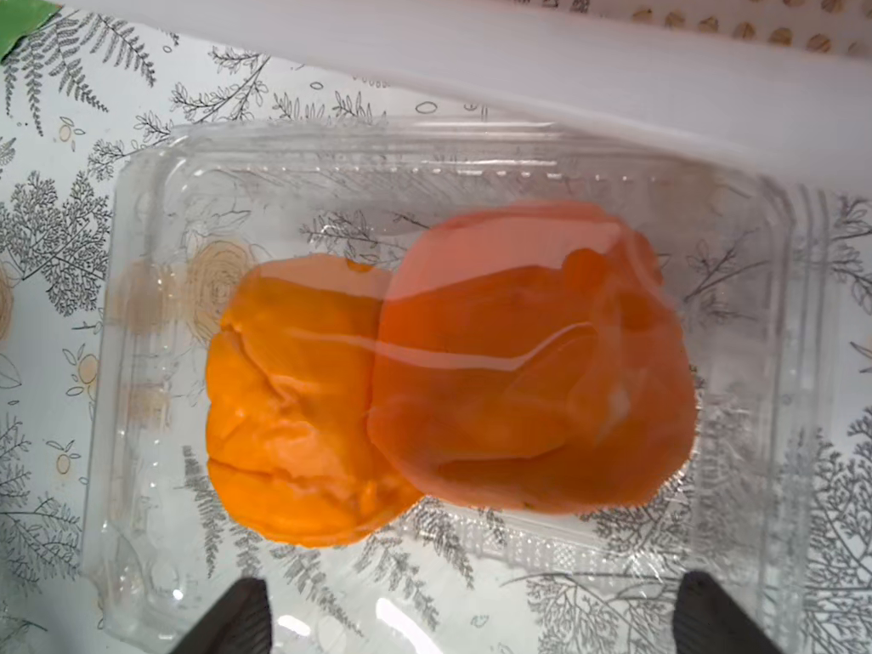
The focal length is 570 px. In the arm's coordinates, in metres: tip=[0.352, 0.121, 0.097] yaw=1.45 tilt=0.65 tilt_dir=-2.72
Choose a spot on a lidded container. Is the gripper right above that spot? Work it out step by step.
Lidded container: pixel (747, 297)
Spot straight below the gripper: (569, 483)
Gap right in the image ≈ 0.050 m
Gap up in the image ≈ 0.052 m
Image right, in the arm's axes = (cos(yaw), sin(yaw)) = (cos(1.45), sin(1.45)) = (0.121, 0.993)
Image up, in the arm's axes = (-sin(yaw), cos(yaw)) = (-0.993, 0.121)
Move = gap right * image right + gap up * image up = 0.050 * (0.121, 0.993) + 0.052 * (-0.993, 0.121) = (-0.046, 0.056) m
Goal = tip + move = (0.352, 0.121) + (-0.046, 0.056) = (0.306, 0.177) m
Distance to move = sqrt((-0.046)^2 + 0.056^2) = 0.072 m
Lined up (within 0.02 m)? 0.072 >= 0.02, so no
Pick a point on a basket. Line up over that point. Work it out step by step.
Basket: pixel (437, 33)
Spot straight below the gripper: (569, 483)
Gap right in the image ≈ 0.002 m
Gap up in the image ≈ 0.083 m
Image right, in the arm's axes = (cos(yaw), sin(yaw)) = (cos(1.45), sin(1.45)) = (0.121, 0.993)
Image up, in the arm's axes = (-sin(yaw), cos(yaw)) = (-0.993, 0.121)
Move = gap right * image right + gap up * image up = 0.002 * (0.121, 0.993) + 0.083 * (-0.993, 0.121) = (-0.082, 0.012) m
Goal = tip + move = (0.352, 0.121) + (-0.082, 0.012) = (0.270, 0.133) m
Distance to move = sqrt((-0.082)^2 + 0.012^2) = 0.083 m
Lined up before the move (within 0.02 m)? 0.083 >= 0.02, so no
